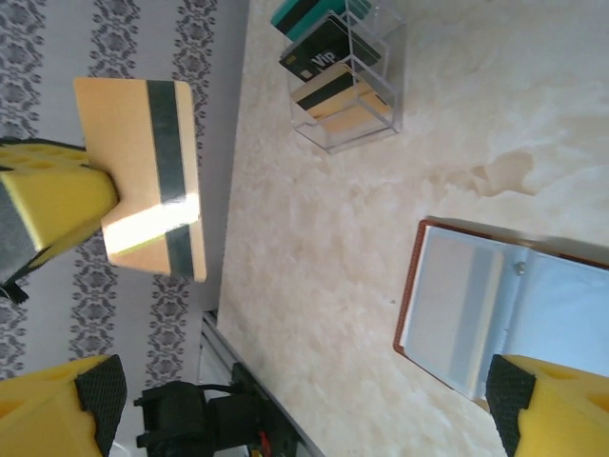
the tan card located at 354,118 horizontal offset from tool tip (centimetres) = right: 4.6
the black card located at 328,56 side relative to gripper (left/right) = right
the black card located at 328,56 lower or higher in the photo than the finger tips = higher
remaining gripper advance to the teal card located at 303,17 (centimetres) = 31.3
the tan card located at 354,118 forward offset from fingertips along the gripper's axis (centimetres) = 28.2
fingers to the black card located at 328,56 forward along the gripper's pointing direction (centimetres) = 29.0
